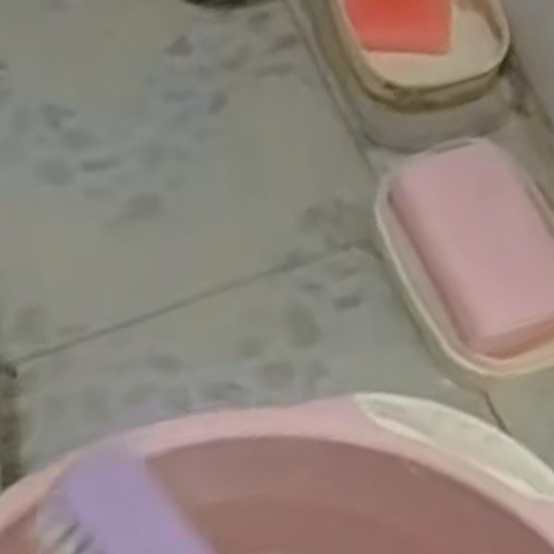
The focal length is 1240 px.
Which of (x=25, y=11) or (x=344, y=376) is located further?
(x=25, y=11)

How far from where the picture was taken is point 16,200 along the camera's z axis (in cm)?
63.8

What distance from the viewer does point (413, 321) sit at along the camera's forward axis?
619mm

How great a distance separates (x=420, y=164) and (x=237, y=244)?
0.102 metres

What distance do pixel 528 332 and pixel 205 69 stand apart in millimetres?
235

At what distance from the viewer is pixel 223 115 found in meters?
0.665

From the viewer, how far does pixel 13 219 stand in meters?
0.634

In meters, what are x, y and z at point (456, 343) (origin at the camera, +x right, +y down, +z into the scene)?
(0.084, 0.031, 0.601)

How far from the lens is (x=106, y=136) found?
0.653m

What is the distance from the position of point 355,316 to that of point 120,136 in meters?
0.157

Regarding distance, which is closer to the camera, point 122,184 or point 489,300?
point 489,300

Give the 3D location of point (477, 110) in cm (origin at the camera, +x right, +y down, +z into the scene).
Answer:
(10.9, -9.2, 68.3)

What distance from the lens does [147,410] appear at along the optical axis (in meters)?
0.591

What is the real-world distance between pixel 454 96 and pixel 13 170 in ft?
0.779

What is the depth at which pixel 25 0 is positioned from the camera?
27.12 inches

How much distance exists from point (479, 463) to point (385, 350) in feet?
0.552

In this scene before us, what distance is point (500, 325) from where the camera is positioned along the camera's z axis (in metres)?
0.582

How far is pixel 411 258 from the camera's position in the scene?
0.616m

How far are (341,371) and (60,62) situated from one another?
9.02 inches

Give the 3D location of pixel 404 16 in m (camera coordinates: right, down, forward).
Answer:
(0.073, -0.148, 0.700)
